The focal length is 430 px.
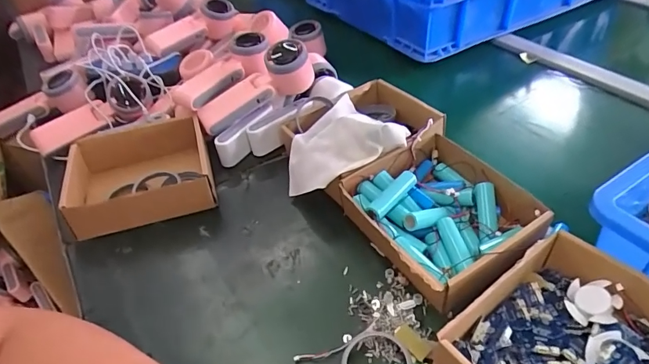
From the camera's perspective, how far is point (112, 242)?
48.1 cm

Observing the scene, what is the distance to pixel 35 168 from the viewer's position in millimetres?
1385

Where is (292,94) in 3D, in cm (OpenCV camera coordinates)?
(-4.5, -12.2, 59.6)

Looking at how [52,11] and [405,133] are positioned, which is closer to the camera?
[405,133]

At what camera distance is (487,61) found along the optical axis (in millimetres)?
758

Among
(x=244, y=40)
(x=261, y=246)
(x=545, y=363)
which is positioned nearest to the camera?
(x=545, y=363)

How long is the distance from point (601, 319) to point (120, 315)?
0.429 m

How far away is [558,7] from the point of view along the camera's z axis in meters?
0.819

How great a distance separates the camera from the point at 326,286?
43.0 cm

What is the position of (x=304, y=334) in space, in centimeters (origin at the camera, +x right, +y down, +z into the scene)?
(-1.8, 13.9, 39.2)

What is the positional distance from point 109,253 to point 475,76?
645mm

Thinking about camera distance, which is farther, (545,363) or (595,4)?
(595,4)

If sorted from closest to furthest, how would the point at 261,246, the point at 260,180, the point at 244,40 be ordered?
the point at 261,246 → the point at 260,180 → the point at 244,40

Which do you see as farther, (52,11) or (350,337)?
(52,11)

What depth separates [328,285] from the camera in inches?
16.95

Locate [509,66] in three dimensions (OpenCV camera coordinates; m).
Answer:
(0.335, -0.209, 0.777)

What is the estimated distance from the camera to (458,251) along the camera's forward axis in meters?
0.437

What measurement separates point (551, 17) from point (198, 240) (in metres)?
0.769

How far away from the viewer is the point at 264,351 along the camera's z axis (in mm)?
385

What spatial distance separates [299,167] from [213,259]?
0.454ft

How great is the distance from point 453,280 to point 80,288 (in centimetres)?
36.5

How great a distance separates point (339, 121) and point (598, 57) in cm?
83.6

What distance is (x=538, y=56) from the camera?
0.724 metres
